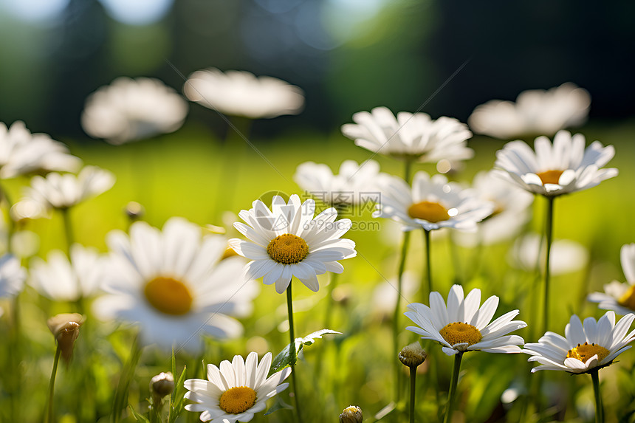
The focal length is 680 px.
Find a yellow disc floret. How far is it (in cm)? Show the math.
Pixel: (168, 296)
Opposite edges: (145, 285), (191, 306)
Size in the image = sqrt((191 - 145)^2 + (306 - 285)^2) = 51 px
True size: about 1.5 cm
Depth = focal length * true size / size in the image = 680 * 1.5 / 51 = 20.0 cm
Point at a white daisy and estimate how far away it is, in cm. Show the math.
Pixel: (175, 284)
Opposite edges: (108, 263), (250, 308)
Size in the image = sqrt((250 - 108)^2 + (308 - 263)^2) = 149 px
True size: about 4.6 cm
Depth = focal length * true size / size in the image = 680 * 4.6 / 149 = 21.0 cm
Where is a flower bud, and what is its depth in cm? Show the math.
Pixel: (66, 332)
Opposite edges: (66, 313), (66, 364)
Size in the image = 364 - 313 = 51 px
True size: about 1.6 cm
Depth = focal length * true size / size in the image = 680 * 1.6 / 51 = 21.3 cm
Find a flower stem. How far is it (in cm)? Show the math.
Pixel: (399, 310)
Opposite edges: (396, 400), (404, 232)
Size in the image = sqrt((404 - 396)^2 + (400 - 232)^2) = 168 px
True size: about 6.7 cm
Depth = focal length * true size / size in the image = 680 * 6.7 / 168 = 27.1 cm
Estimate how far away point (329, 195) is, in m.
0.28
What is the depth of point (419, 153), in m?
0.28
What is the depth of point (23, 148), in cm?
28.0
